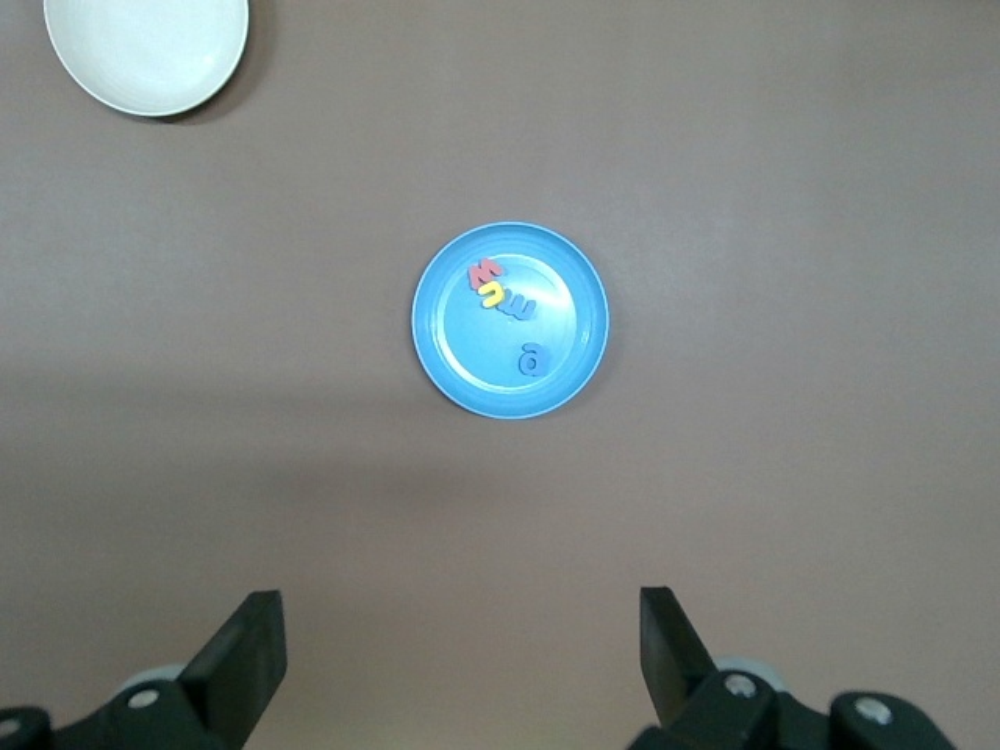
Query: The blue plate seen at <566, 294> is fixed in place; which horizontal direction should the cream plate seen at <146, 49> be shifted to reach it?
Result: right
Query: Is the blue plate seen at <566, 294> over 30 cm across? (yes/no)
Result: no
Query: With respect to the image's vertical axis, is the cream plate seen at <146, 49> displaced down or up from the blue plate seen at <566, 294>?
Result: up
